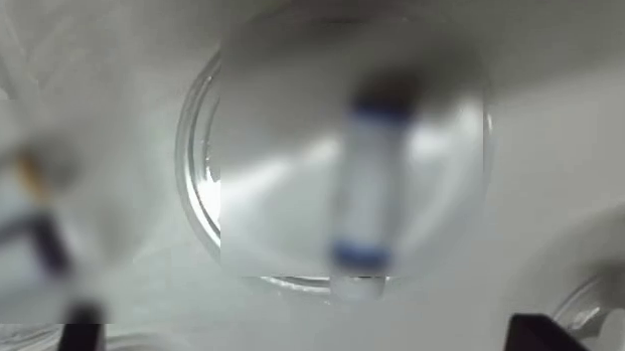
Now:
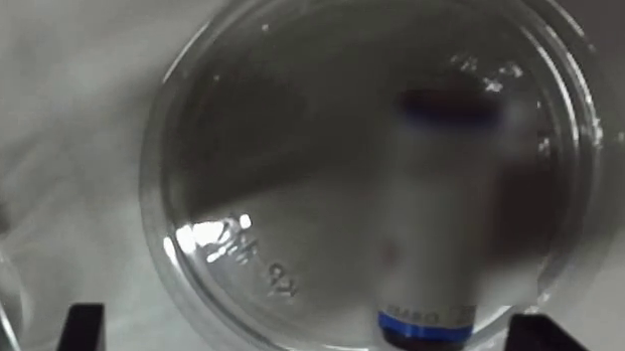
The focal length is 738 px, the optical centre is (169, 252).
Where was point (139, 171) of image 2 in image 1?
[174, 141]
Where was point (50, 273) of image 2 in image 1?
[110, 209]
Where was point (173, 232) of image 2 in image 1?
[195, 184]
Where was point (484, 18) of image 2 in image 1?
[410, 47]
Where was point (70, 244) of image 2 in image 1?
[123, 190]
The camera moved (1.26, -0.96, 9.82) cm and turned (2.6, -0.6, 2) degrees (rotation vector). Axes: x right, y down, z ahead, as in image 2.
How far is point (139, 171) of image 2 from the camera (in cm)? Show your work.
Match in image 1: (174, 141)
Lens distortion: small
Corrected for the turn = (174, 141) rotated by (-2.6, 0.6, -2) degrees = (178, 175)
Parallax in x = 178 - 139 = 39 px
Pixels from centre = 178 - 169 = 9 px
Depth = (focal length * move right - pixels from centre * move ahead) / parallax = (738 * 1.26 - 9 * 9.82) / 39 = (929.88 - 88.38) / 39 = 841.5 / 39 = 21.6 cm
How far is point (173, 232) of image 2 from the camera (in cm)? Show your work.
Match in image 1: (195, 184)
Lens distortion: small
Corrected for the turn = (195, 184) rotated by (-2.6, 0.6, -2) degrees = (201, 217)
Parallax in x = 201 - 173 = 28 px
Pixels from centre = 201 - 169 = 32 px
Depth = (focal length * move right - pixels from centre * move ahead) / parallax = (738 * 1.26 - 32 * 9.82) / 28 = (929.88 - 314.24) / 28 = 615.64 / 28 = 22.0 cm
